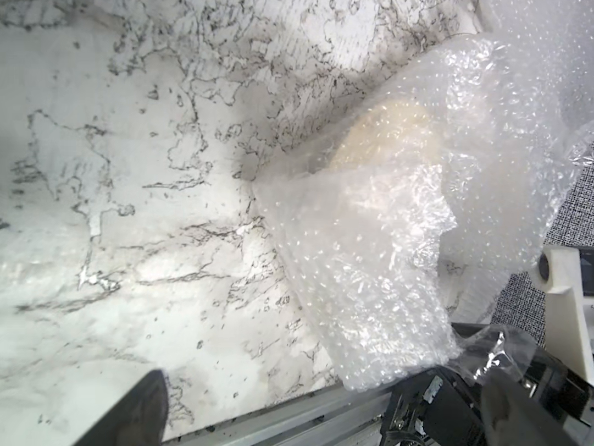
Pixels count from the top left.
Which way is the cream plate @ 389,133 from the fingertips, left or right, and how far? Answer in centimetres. 4.0 centimetres to the right
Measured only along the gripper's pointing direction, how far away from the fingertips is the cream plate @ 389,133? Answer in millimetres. 129 millimetres
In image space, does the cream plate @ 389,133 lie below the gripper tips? no
